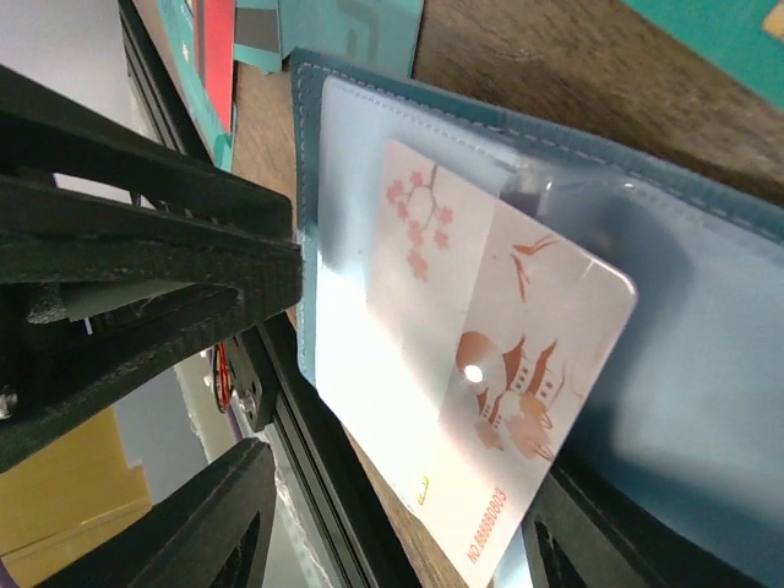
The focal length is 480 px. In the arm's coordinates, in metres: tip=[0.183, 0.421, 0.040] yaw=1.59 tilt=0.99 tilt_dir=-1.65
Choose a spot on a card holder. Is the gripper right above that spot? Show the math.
Card holder: at (679, 428)
Spot straight below the gripper: (443, 446)
Offset right in the image ≈ 0.041 m
Offset up in the image ≈ 0.026 m
Image right, in the arm's axes = (cos(yaw), sin(yaw)) = (cos(1.59), sin(1.59)) = (-0.019, 1.000)
Image up, in the arm's axes = (-sin(yaw), cos(yaw)) = (-1.000, -0.019)
Move = offset right × image right + offset up × image up = 0.041 × (-0.019, 1.000) + 0.026 × (-1.000, -0.019) = (-0.027, 0.041) m
New position = tip + move = (0.183, 0.421) + (-0.027, 0.041) = (0.156, 0.462) m
Distance to move = √((-0.027)² + 0.041²) = 0.049 m
Lined up (within 0.02 m)? 0.049 ≥ 0.02, so no
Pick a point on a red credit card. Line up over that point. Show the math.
Red credit card: at (208, 54)
Spot straight below the gripper: (443, 446)
Offset right in the image ≈ -0.189 m
Offset up in the image ≈ 0.094 m
Image right, in the arm's axes = (cos(yaw), sin(yaw)) = (cos(1.59), sin(1.59)) = (-0.019, 1.000)
Image up, in the arm's axes = (-sin(yaw), cos(yaw)) = (-1.000, -0.019)
Move = offset right × image right + offset up × image up = -0.189 × (-0.019, 1.000) + 0.094 × (-1.000, -0.019) = (-0.090, -0.191) m
New position = tip + move = (0.183, 0.421) + (-0.090, -0.191) = (0.093, 0.230) m
Distance to move = √((-0.090)² + (-0.191)²) = 0.211 m
Lined up already (within 0.02 m)? 0.211 ≥ 0.02, so no
